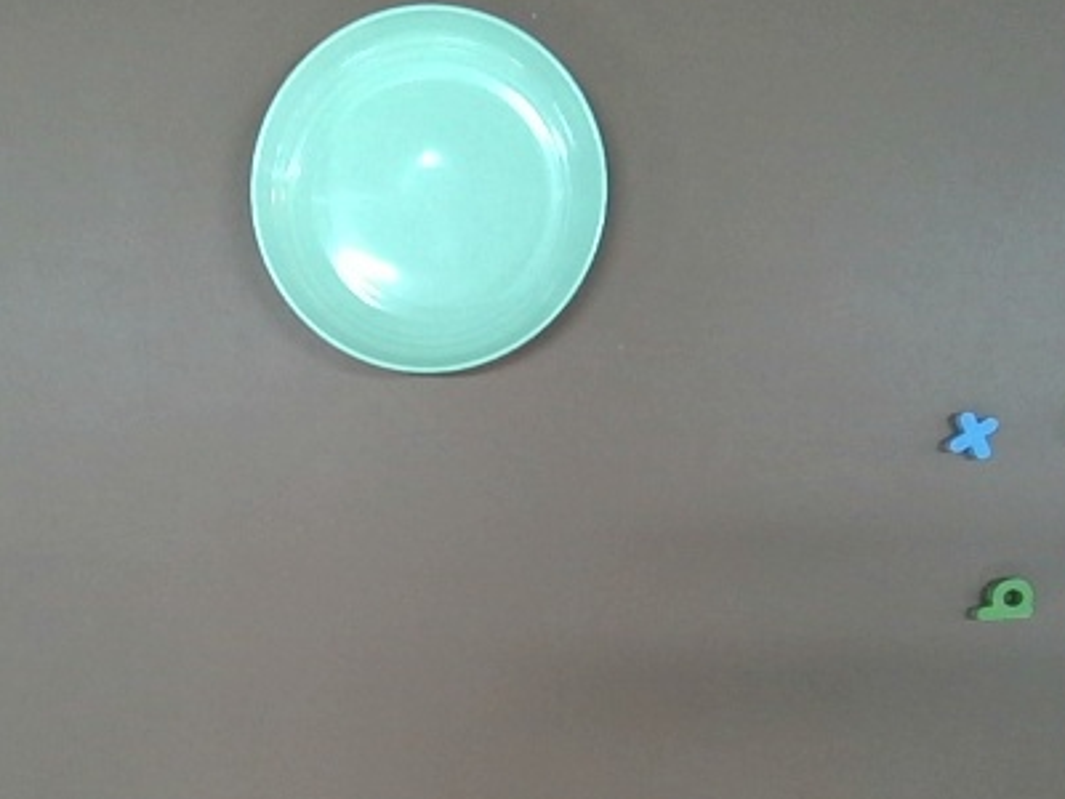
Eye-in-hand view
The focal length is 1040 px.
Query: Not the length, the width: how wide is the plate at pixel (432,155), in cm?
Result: Something like 19.9 cm.
